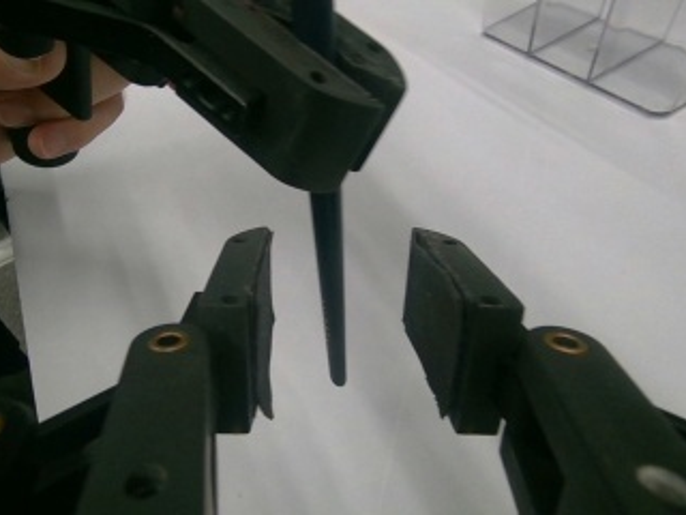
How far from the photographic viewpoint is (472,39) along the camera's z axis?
30.8 centimetres

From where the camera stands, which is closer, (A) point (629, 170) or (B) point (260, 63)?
(B) point (260, 63)

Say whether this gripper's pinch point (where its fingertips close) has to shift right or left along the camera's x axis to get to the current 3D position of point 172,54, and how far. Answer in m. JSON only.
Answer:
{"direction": "left", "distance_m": 0.031}

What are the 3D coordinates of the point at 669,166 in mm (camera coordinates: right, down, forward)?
(148, -41, 223)

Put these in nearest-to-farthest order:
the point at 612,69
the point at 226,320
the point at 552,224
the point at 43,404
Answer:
the point at 226,320, the point at 43,404, the point at 552,224, the point at 612,69

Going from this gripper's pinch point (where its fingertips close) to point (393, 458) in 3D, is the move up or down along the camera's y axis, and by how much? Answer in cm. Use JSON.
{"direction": "down", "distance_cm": 6.1}

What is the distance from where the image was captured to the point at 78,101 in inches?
4.80

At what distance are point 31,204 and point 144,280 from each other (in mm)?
105

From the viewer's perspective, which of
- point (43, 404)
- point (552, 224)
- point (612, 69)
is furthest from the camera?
point (612, 69)

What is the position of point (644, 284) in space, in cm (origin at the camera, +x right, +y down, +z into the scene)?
(11.5, 1.0, 18.8)

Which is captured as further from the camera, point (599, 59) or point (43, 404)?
point (599, 59)

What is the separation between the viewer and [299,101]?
0.260 ft

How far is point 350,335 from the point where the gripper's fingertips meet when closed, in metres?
0.079

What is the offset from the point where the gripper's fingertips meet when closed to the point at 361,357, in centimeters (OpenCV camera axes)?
(0.8, 3.2, 6.9)

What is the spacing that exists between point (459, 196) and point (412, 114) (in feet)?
0.224

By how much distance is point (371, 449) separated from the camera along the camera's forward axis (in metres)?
0.160

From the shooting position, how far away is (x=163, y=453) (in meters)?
0.051

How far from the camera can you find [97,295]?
0.697ft

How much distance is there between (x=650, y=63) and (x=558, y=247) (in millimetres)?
104

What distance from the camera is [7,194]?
264 mm

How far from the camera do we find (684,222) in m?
0.203

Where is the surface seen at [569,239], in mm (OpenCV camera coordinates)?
(95, -8, 205)

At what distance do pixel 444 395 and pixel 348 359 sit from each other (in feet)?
0.324

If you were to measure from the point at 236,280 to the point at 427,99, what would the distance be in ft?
0.736

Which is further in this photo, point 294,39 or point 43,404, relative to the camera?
point 43,404

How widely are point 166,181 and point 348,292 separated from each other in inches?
5.13

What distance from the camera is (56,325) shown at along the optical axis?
205 millimetres
